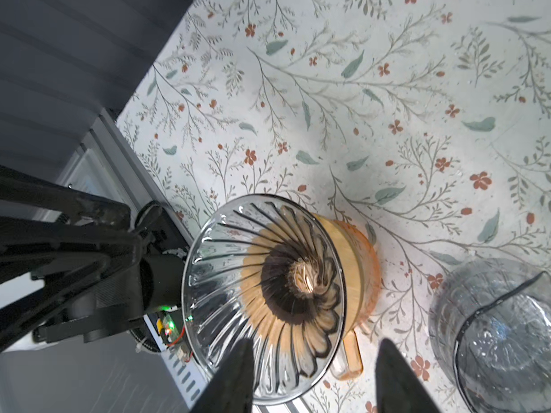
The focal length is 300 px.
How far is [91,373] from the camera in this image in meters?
0.49

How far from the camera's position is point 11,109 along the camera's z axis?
47.2 cm

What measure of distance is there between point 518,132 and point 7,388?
2.692 ft

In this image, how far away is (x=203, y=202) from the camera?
416 millimetres

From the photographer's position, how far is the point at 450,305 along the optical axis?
22.5 cm

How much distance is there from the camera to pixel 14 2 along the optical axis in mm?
389

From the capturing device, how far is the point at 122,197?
0.50 m

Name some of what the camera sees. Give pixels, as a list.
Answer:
- clear ribbed glass dripper [263, 293]
- clear glass pitcher [520, 340]

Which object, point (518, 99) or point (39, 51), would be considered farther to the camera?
point (39, 51)

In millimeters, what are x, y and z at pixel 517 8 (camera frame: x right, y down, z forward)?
(226, -174, 243)

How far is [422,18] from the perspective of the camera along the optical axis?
0.942 feet

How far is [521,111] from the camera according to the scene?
23.9 cm

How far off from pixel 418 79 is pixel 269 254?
0.22 m

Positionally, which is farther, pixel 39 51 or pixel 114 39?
pixel 114 39

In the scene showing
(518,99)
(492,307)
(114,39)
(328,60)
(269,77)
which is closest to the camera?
(492,307)

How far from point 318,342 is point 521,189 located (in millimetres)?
215

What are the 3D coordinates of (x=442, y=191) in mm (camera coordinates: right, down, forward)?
(160, -14, 270)

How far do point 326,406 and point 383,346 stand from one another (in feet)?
0.89
